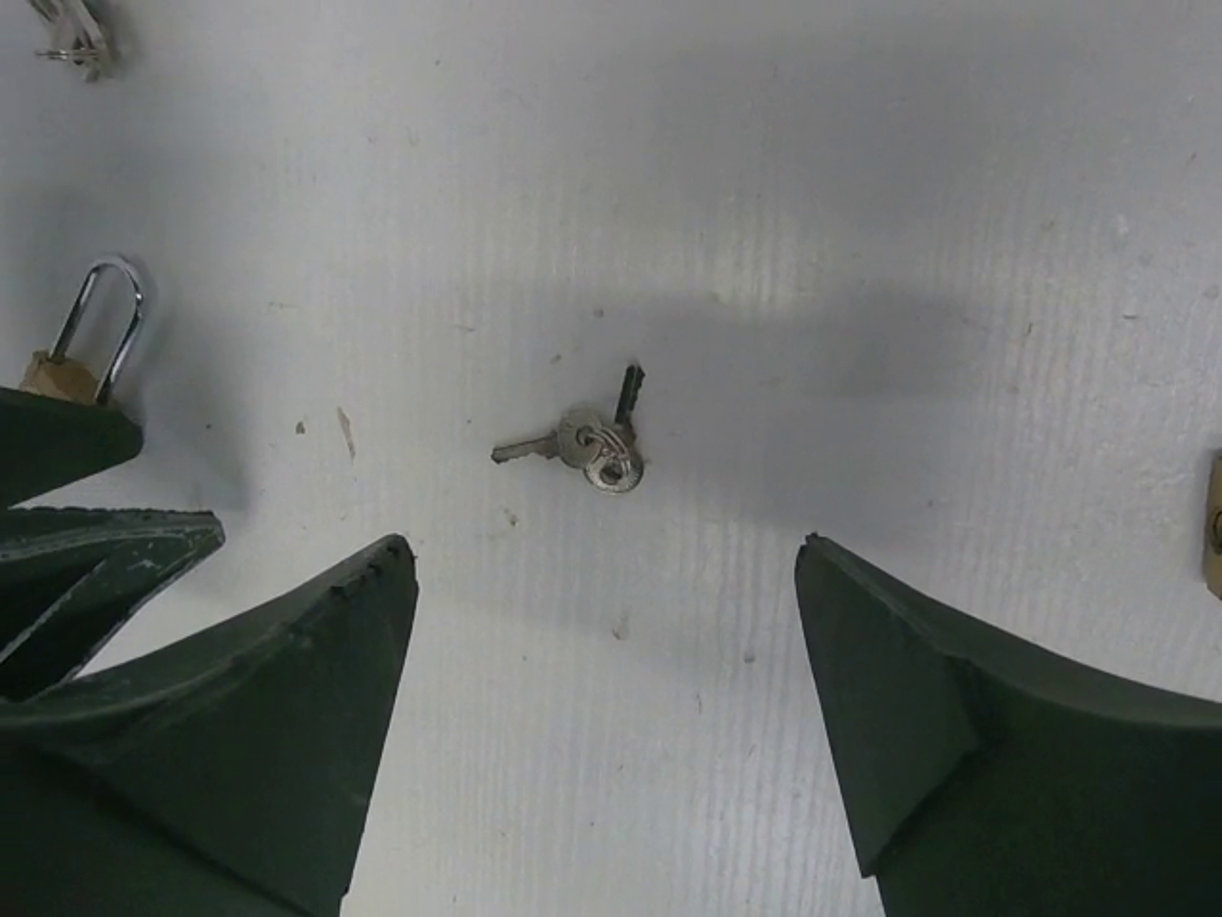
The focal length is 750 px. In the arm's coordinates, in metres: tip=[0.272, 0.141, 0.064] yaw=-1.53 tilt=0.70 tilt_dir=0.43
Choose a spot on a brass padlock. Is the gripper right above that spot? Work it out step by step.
Brass padlock: at (58, 377)
Spot straight below the gripper: (663, 490)
Error right in the picture ≈ -0.193 m
Error up in the picture ≈ 0.023 m
Picture right, in the arm's axes = (cos(yaw), sin(yaw)) = (cos(-1.53), sin(-1.53)) = (0.041, -0.999)
Picture up, in the arm's axes = (-sin(yaw), cos(yaw)) = (0.999, 0.041)
Move = error right × picture right + error up × picture up = -0.193 × (0.041, -0.999) + 0.023 × (0.999, 0.041) = (0.015, 0.194) m
New position = tip + move = (0.272, 0.141) + (0.015, 0.194) = (0.287, 0.335) m
Distance to move = √(0.015² + 0.194²) = 0.195 m
Lined up (within 0.02 m)? 0.195 ≥ 0.02, so no
